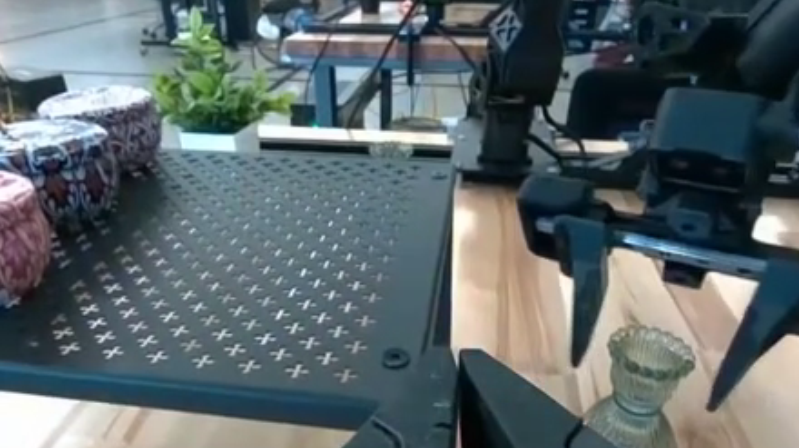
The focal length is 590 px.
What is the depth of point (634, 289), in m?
0.51
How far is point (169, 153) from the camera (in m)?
0.38
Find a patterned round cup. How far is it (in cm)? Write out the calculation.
Location: (118, 106)
Edges: (74, 91), (159, 144)
Span in the image = √((159 - 74)² + (144 - 91)²) = 100 px
Physical span ≈ 6.0 cm
Depth = focal length × physical span / span in the image = 590 × 6.0 / 100 = 35.4 cm
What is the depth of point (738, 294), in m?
0.50
